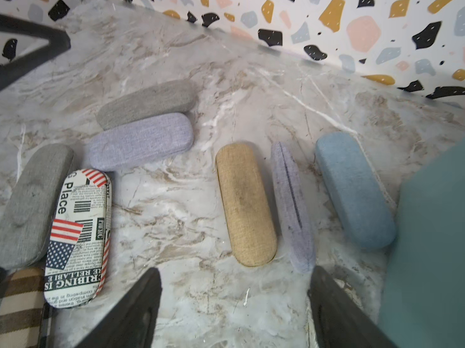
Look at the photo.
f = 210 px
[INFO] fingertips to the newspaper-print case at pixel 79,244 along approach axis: 128 mm
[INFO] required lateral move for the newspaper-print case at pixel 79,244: left
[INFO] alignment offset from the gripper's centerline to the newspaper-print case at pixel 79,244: left by 198 mm, down by 122 mm
